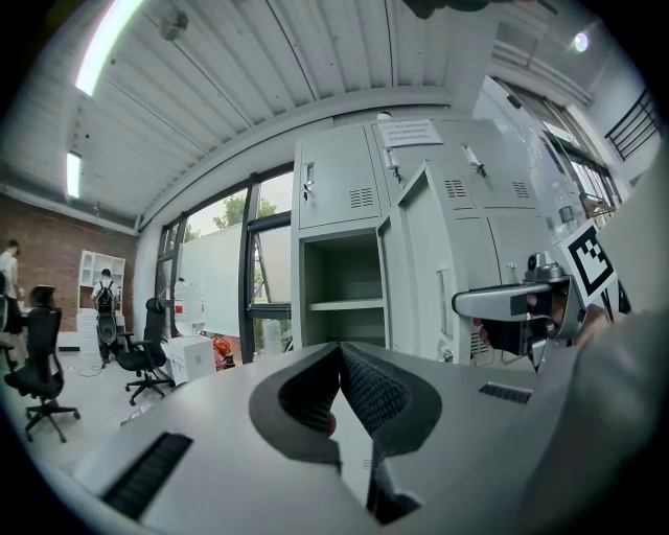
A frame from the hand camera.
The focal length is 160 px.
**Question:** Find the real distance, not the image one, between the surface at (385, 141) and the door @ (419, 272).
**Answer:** It's about 0.50 m.

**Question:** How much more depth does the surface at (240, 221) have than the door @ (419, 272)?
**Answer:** 1.35 m.

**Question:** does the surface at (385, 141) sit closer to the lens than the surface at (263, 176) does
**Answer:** Yes

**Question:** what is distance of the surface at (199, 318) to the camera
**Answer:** Estimated at 1.00 m.

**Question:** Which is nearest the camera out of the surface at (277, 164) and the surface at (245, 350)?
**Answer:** the surface at (245, 350)

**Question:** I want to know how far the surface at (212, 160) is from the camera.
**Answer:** The depth is 1.32 m.

